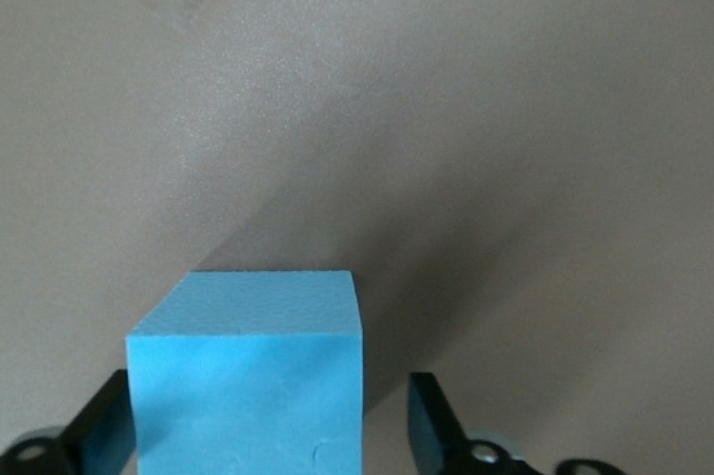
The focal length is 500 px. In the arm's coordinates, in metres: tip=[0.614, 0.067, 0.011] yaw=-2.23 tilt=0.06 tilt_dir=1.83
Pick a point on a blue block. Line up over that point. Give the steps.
Blue block: pixel (247, 398)
Spot straight below the gripper: (276, 385)
Error right in the image ≈ -0.003 m
Error up in the image ≈ 0.018 m, ignoring height (the point only appears below the landing spot because of the viewpoint)
Image right, in the arm's axes = (cos(yaw), sin(yaw)) = (cos(-2.23), sin(-2.23)) = (-0.612, -0.790)
Image up, in the arm's axes = (-sin(yaw), cos(yaw)) = (0.790, -0.612)
Move = error right × image right + error up × image up = -0.003 × (-0.612, -0.790) + 0.018 × (0.790, -0.612) = (0.016, -0.009) m
Goal = tip + move = (0.614, 0.067) + (0.016, -0.009) = (0.630, 0.058) m
Length of the move = √(0.016² + (-0.009)²) = 0.018 m
Already lined up (within 0.02 m)? 0.018 < 0.02, so yes
